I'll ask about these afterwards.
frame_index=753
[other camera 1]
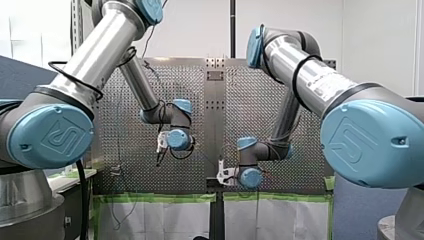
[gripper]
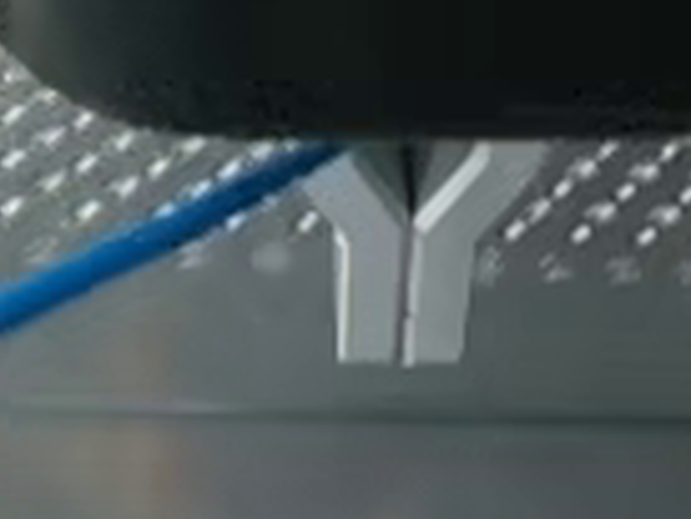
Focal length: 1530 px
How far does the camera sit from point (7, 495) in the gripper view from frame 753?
Somewhere near 12.9 inches.
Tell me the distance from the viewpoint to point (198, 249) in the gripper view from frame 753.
It's 15.7 inches away.
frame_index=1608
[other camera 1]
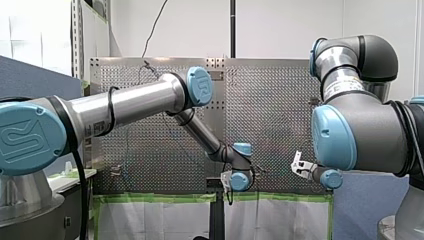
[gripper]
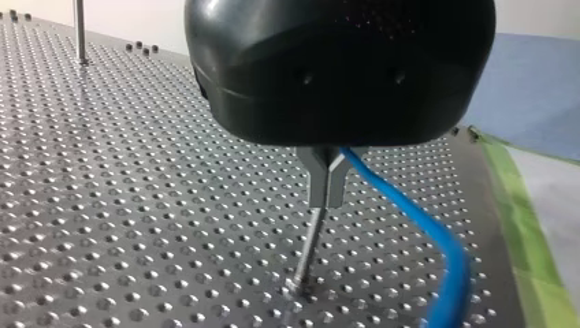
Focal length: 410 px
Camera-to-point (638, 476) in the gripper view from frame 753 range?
Maybe 14.5 inches.
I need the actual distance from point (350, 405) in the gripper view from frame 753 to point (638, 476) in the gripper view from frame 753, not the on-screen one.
Just about 2.8 inches.
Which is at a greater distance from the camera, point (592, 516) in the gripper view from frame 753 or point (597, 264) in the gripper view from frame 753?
Point (597, 264) in the gripper view from frame 753 sits farther back.
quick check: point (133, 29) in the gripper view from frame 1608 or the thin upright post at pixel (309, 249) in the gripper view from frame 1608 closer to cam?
The thin upright post at pixel (309, 249) in the gripper view from frame 1608 is closer.
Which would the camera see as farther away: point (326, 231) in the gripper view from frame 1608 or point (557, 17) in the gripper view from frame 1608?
Point (557, 17) in the gripper view from frame 1608 is the more distant one.
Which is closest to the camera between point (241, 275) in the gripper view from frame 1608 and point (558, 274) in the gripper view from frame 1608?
I'd say point (241, 275) in the gripper view from frame 1608.
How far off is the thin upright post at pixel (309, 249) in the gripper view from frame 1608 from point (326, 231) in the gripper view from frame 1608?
roughly 3.3 inches
